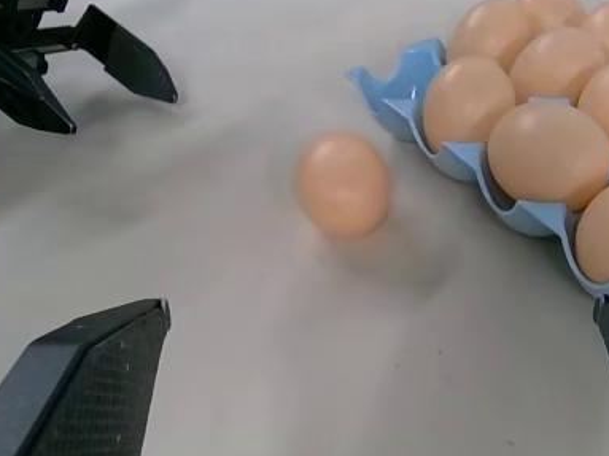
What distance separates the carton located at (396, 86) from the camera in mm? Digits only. 320
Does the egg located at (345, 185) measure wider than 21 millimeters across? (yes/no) yes
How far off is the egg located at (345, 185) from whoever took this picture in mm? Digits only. 254
